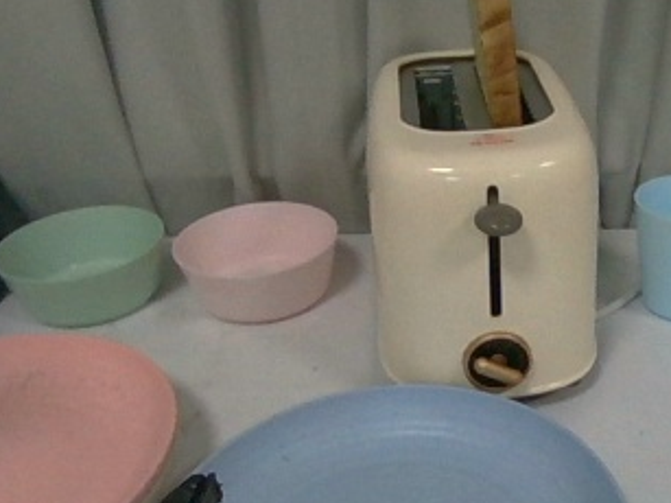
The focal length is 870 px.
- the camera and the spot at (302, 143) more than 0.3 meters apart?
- yep
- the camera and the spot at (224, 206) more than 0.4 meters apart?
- yep
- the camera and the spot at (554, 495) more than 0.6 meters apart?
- nope
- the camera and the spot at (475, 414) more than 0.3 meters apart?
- yep
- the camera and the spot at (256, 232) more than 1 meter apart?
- nope
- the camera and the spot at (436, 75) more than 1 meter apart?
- nope
